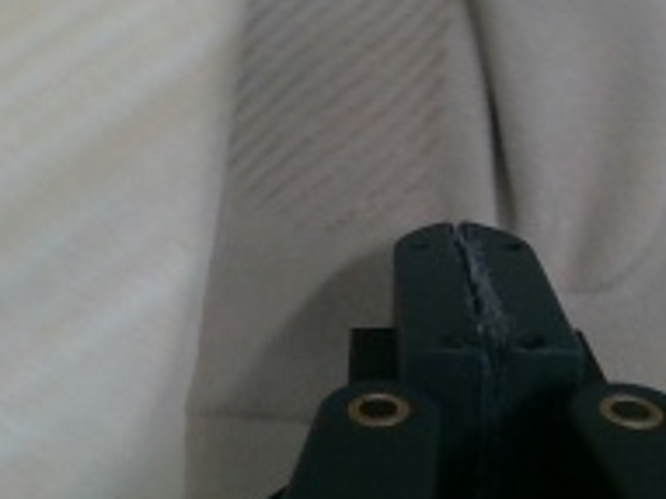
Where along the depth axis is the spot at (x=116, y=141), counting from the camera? The camera is 127mm from the spot at (x=116, y=141).
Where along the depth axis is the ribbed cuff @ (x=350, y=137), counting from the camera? The camera is 111mm from the ribbed cuff @ (x=350, y=137).
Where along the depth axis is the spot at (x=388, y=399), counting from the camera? The camera is 72mm from the spot at (x=388, y=399).
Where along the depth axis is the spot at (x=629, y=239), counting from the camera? The camera is 103mm from the spot at (x=629, y=239).
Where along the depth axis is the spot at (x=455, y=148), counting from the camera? The camera is 111mm from the spot at (x=455, y=148).
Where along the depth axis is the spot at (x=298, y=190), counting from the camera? The camera is 107mm from the spot at (x=298, y=190).
